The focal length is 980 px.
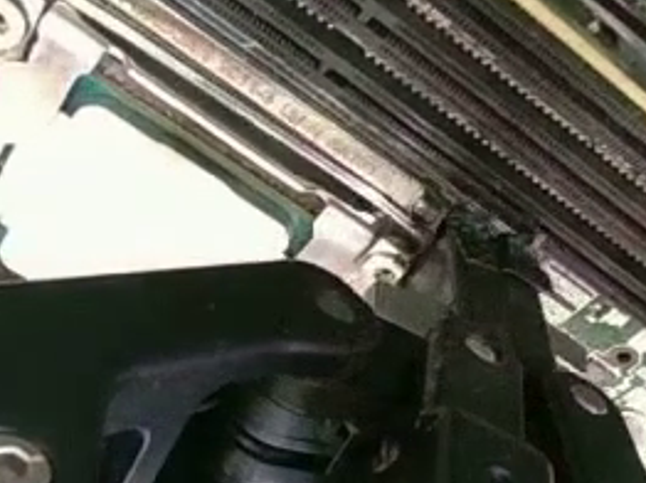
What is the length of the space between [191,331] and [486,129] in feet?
0.218

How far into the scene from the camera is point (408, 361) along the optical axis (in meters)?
0.117

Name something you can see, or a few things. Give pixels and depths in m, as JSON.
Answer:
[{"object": "cover", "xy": [18, 13], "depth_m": 0.145}, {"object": "cpu", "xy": [131, 200], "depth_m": 0.160}]

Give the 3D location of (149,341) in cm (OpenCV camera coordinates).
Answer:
(-1.6, 0.9, 9.2)

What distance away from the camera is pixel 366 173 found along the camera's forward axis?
0.155 meters

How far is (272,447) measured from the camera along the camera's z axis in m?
0.111

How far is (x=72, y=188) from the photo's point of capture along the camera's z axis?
16.2 centimetres

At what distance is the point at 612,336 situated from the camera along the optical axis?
166 millimetres

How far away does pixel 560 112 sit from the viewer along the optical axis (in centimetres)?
13.9

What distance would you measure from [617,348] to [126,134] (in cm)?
8.9

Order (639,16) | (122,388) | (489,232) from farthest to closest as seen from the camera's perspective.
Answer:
1. (489,232)
2. (639,16)
3. (122,388)

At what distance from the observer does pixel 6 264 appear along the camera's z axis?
17.6 centimetres

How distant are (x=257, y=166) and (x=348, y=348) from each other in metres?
0.054

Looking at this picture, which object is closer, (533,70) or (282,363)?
(282,363)

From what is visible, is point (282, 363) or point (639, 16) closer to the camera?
point (282, 363)

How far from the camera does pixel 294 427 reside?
11.0 centimetres

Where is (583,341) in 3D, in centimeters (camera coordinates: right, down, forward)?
(4.6, 1.7, 16.8)

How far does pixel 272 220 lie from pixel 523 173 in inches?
1.58
